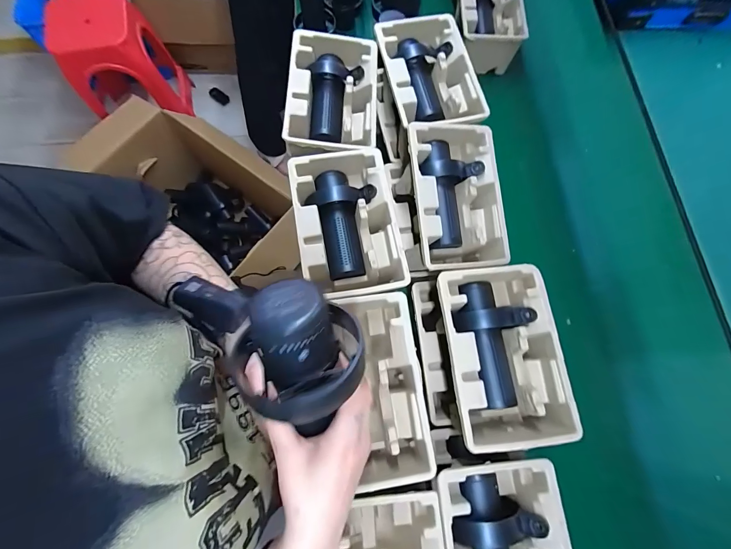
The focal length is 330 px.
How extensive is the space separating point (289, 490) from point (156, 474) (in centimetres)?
9.8

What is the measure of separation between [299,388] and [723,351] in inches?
40.91

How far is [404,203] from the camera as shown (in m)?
0.596

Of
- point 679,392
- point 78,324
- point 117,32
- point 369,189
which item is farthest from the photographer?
point 117,32

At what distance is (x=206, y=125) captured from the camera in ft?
4.393

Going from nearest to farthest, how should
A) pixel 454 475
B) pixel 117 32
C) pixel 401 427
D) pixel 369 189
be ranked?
pixel 454 475
pixel 401 427
pixel 369 189
pixel 117 32

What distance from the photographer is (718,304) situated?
2.453ft

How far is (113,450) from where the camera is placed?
182 millimetres

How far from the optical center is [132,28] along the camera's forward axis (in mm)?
1260

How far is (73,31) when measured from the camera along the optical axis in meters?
1.258

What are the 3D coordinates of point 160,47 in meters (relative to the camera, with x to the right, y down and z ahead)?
(-0.948, -1.053, 1.518)

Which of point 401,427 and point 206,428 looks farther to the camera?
point 401,427

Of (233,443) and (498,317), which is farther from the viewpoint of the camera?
(498,317)

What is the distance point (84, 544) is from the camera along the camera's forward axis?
157 millimetres

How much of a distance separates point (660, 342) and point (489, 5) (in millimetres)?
957

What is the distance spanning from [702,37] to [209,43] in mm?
1786

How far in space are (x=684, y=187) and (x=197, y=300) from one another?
3.501 ft

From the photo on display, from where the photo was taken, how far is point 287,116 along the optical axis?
49.6 centimetres

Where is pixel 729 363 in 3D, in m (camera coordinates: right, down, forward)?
(0.848, 0.206, 0.763)

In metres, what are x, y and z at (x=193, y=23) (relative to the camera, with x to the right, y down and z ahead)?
(-0.750, -1.097, 1.431)

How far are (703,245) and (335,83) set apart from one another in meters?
0.907

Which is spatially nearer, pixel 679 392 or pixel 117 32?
pixel 679 392

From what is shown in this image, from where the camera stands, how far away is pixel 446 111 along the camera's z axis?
564 mm
